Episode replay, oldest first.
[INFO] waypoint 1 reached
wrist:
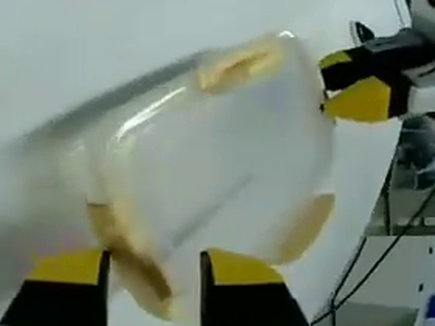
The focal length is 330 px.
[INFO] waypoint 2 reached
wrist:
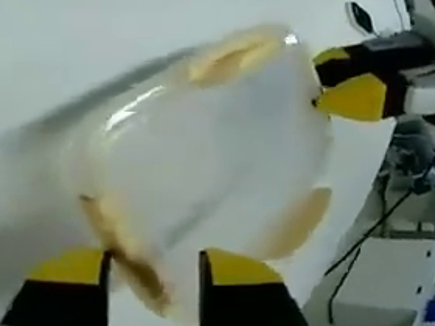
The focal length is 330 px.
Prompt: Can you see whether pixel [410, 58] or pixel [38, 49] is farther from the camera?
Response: pixel [410, 58]

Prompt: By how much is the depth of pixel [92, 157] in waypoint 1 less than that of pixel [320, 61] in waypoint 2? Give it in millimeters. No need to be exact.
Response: 60 mm

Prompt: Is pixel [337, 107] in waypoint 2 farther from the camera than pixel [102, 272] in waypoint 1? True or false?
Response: true

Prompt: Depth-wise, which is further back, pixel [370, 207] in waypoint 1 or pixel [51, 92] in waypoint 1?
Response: pixel [370, 207] in waypoint 1

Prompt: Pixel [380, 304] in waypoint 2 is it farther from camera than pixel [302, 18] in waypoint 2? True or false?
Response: true

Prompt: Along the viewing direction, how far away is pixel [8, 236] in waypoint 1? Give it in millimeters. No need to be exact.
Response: 145 mm

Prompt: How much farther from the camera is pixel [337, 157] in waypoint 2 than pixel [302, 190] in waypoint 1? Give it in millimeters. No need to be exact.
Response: 80 mm

